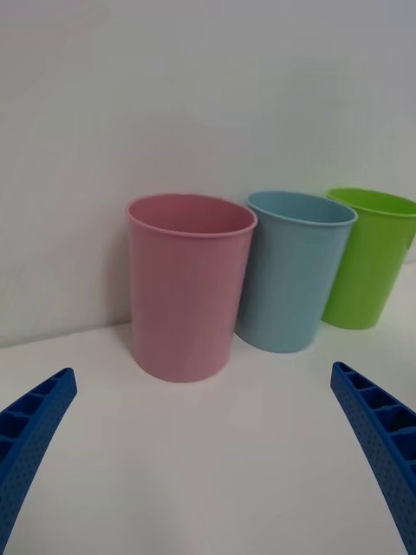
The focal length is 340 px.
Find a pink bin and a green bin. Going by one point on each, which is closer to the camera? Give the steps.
Pink bin: at (186, 270), depth ≈ 38.9 cm
Green bin: at (376, 249), depth ≈ 55.1 cm
Depths: 38.9 < 55.1
Closer: pink bin
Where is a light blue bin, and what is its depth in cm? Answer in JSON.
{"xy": [295, 255], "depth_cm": 46.9}
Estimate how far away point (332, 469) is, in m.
0.38
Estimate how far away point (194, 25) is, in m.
0.42
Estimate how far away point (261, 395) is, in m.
0.47
